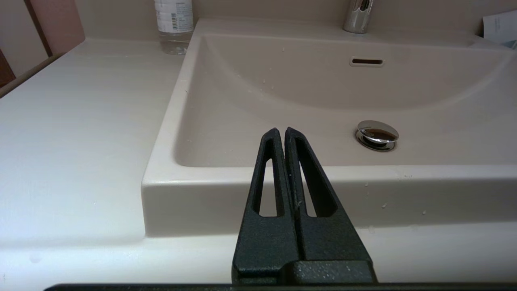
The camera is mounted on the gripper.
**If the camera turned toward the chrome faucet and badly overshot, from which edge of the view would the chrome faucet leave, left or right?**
left

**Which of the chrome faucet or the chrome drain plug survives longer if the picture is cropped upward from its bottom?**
the chrome faucet

